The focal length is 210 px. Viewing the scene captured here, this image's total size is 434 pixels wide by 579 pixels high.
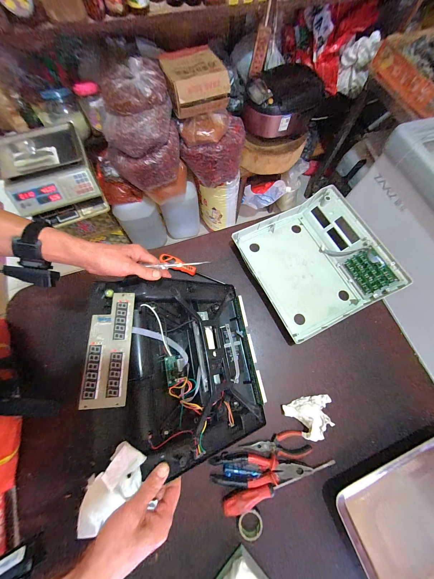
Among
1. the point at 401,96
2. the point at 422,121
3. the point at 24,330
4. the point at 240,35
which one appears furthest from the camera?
the point at 240,35

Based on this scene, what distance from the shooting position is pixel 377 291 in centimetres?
55.9

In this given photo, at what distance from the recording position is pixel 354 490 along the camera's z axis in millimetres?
400

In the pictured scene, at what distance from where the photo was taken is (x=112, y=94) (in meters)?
0.724

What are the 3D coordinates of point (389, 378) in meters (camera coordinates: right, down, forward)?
(0.443, 0.229, 0.537)

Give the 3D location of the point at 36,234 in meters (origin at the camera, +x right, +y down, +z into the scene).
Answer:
(-0.279, -0.084, 0.323)

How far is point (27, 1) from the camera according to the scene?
605 mm

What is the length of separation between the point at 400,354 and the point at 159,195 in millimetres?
1093

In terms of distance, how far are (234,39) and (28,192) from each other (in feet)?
4.187

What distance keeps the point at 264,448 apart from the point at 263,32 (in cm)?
149.3

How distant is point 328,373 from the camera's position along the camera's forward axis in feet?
1.719

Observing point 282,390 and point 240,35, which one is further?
point 240,35

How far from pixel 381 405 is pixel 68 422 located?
750 millimetres

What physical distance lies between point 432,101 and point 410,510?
1390 millimetres

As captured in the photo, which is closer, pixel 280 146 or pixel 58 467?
pixel 58 467

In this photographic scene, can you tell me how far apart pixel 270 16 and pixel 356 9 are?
0.570m

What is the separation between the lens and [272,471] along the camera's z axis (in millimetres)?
433

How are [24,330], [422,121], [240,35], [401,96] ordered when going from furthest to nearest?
[240,35] > [401,96] > [422,121] > [24,330]

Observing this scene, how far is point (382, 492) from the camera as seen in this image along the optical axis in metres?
0.432

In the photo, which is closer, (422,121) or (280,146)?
(422,121)

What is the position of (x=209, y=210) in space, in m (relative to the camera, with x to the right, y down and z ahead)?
(-0.045, -0.484, 1.287)

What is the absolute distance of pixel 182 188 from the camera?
1067 mm

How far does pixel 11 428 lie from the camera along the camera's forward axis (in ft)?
1.400
